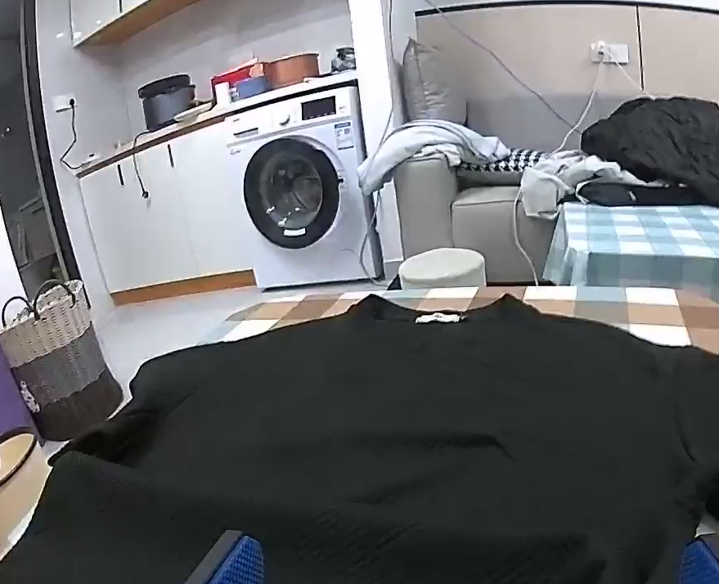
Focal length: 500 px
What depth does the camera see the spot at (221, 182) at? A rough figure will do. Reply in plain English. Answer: Roughly 8 ft.
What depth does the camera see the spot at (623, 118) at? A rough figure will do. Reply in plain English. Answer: Roughly 6 ft.
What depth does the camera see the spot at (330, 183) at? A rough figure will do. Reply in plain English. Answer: Roughly 7 ft.
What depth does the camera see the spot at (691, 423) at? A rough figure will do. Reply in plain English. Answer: Roughly 1 ft.
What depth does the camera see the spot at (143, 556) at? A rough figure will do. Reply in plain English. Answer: Roughly 1 ft.
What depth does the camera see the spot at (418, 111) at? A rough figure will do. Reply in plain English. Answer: Roughly 7 ft.
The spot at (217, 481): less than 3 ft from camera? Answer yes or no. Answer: yes
